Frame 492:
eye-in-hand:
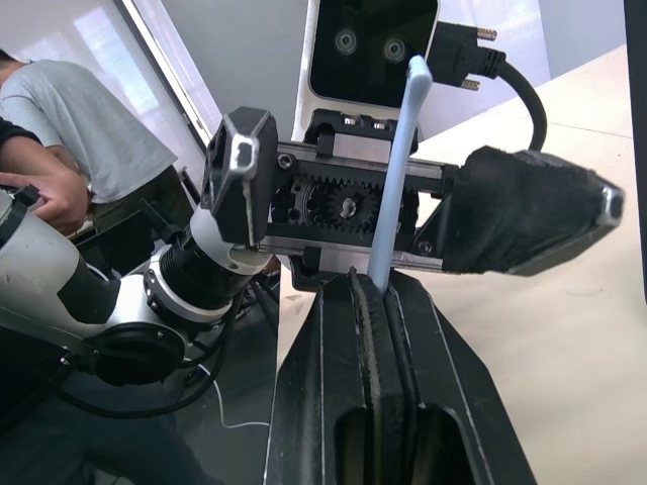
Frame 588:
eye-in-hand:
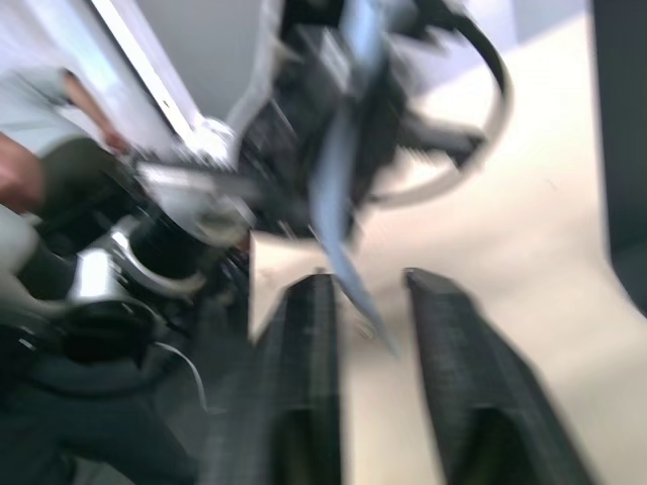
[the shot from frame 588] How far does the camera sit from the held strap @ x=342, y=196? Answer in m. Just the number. 0.124
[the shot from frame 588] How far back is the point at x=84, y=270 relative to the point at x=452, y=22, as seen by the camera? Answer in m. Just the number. 0.127
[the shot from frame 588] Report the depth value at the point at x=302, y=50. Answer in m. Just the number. 0.135
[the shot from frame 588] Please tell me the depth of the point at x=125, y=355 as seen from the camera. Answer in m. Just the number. 0.285
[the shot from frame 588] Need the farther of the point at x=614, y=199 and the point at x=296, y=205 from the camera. point at x=614, y=199
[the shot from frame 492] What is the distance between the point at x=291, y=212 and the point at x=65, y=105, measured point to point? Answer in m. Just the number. 1.143
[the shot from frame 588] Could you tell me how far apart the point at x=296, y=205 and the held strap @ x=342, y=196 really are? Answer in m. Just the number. 0.016
